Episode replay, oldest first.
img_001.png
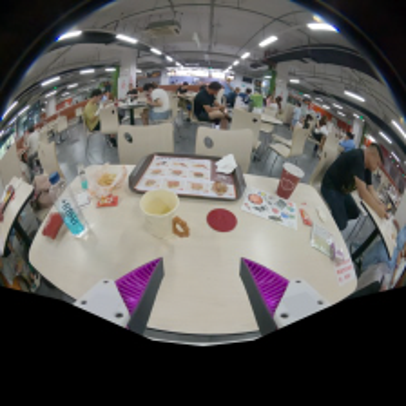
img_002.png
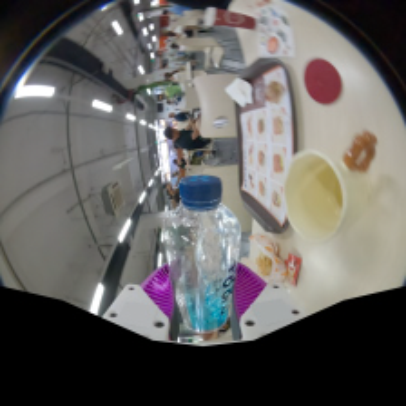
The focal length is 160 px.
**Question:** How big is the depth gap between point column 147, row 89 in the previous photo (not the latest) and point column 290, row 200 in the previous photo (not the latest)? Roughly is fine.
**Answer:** 59 inches.

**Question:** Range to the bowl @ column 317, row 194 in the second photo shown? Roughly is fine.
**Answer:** The bowl @ column 317, row 194 in the second photo shown sits about 6 inches away.

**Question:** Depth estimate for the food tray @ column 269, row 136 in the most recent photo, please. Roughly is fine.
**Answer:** Estimated at 13 inches.

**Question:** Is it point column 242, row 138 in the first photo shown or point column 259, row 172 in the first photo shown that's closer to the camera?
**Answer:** Point column 242, row 138 in the first photo shown is nearer the lens.

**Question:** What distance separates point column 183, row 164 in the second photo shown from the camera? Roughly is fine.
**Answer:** Roughly 176 inches.

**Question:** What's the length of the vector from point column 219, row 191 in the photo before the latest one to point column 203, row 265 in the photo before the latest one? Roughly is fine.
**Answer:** Best guess: 11 inches.

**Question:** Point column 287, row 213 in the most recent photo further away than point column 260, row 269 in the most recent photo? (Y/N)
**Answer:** N

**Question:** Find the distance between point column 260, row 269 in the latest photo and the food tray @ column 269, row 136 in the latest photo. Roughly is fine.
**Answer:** 14 inches or so.

